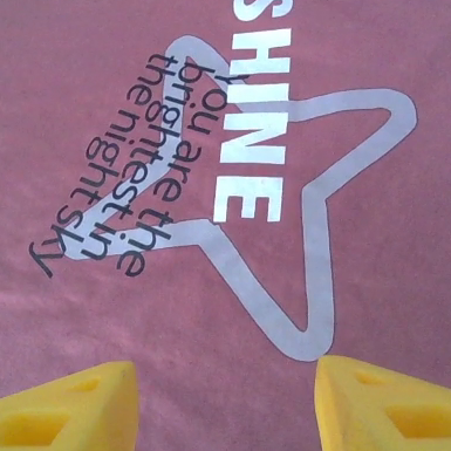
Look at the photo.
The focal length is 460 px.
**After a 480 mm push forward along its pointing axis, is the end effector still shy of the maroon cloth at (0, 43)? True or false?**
false

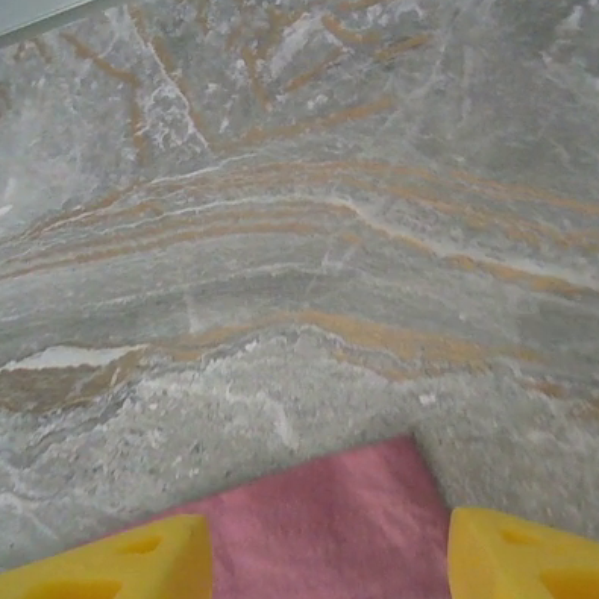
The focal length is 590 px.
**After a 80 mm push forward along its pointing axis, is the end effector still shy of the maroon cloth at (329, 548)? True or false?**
false

